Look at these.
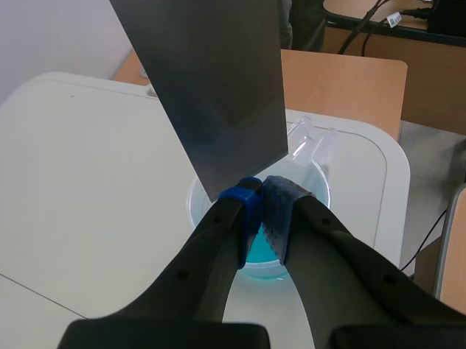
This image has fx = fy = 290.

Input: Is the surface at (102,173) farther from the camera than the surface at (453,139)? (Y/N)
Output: N
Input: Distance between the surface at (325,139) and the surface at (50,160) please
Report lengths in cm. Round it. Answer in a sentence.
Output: Measured point to point, the surface at (325,139) and the surface at (50,160) are 33 centimeters apart.
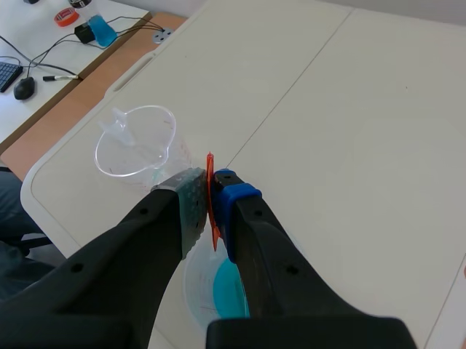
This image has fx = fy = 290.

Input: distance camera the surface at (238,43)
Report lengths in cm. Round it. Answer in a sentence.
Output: In camera coordinates, the surface at (238,43) has a depth of 47 centimeters.
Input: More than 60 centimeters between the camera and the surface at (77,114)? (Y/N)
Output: Y
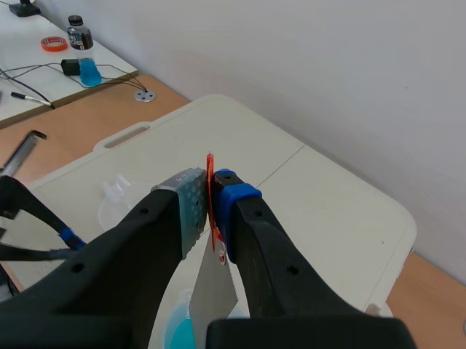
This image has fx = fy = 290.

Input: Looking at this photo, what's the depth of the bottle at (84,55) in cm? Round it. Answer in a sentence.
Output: Looking through the camera, the bottle at (84,55) is about 95 centimeters away.
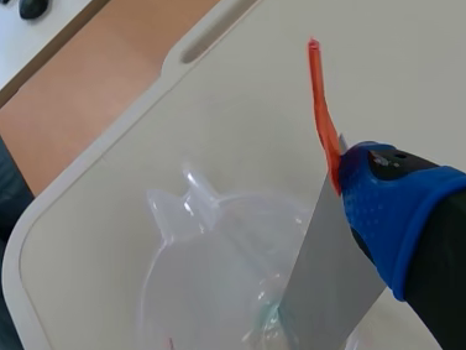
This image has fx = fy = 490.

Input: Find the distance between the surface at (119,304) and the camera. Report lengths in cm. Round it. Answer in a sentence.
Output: The distance from the camera to the surface at (119,304) is 31 centimeters.
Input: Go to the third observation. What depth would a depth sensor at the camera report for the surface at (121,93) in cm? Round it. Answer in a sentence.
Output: The distance from the camera to the surface at (121,93) is 102 centimeters.
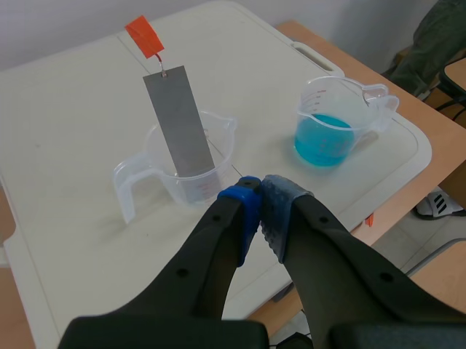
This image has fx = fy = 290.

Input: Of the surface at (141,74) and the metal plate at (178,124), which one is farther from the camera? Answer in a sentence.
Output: Measured from the camera, the farther of the metal plate at (178,124) and the surface at (141,74) is the surface at (141,74).
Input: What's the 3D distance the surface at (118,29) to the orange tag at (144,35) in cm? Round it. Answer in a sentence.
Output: The surface at (118,29) and the orange tag at (144,35) are 51 centimeters apart.
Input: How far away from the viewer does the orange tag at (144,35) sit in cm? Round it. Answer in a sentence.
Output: The distance between the lens and the orange tag at (144,35) is 26 centimeters.
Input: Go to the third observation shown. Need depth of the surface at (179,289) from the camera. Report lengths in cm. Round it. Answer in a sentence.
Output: The depth of the surface at (179,289) is 40 centimeters.
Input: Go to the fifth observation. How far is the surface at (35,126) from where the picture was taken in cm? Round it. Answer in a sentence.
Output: Relative to the camera, the surface at (35,126) sits at a depth of 42 centimeters.
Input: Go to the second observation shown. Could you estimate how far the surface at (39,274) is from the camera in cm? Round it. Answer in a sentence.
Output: The camera sees the surface at (39,274) at a depth of 101 centimeters.
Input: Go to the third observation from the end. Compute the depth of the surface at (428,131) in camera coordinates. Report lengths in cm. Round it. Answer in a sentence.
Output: As far as I can tell, the surface at (428,131) is 56 centimeters from the camera.
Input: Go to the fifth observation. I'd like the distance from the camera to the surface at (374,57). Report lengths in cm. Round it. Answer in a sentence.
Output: The distance from the camera to the surface at (374,57) comes out to 163 centimeters.
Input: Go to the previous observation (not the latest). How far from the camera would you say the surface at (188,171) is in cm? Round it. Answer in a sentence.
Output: As far as I can tell, the surface at (188,171) is 33 centimeters from the camera.
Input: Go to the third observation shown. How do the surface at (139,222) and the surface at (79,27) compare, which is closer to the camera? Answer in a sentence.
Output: Of the surface at (79,27) and the surface at (139,222), the one nearer the lens is the surface at (139,222).
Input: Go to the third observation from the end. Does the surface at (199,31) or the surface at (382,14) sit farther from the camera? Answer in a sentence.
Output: Between the surface at (199,31) and the surface at (382,14), the more distant from the lens is the surface at (199,31).
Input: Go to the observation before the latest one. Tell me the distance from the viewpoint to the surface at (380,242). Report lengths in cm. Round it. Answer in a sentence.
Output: The surface at (380,242) has a depth from the camera of 10 centimeters.
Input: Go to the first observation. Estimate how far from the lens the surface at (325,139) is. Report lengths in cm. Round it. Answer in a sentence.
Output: The range from the camera to the surface at (325,139) is 30 centimeters.
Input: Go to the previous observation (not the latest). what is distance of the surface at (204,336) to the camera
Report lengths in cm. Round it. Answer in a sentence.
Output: The photo places the surface at (204,336) at a depth of 28 centimeters.
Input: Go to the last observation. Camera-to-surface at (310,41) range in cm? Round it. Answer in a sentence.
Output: The distance from the camera to the surface at (310,41) comes out to 96 centimeters.
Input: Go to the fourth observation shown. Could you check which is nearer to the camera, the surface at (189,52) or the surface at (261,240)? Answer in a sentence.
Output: Checking the surface at (189,52) against the surface at (261,240), the one with less depth is the surface at (261,240).
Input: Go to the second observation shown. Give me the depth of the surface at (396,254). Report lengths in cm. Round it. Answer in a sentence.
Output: The camera is separated from the surface at (396,254) by 27 centimeters.
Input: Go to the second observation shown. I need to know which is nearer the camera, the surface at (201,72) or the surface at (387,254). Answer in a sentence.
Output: From the camera's viewpoint, the closer of the surface at (201,72) and the surface at (387,254) is the surface at (387,254).
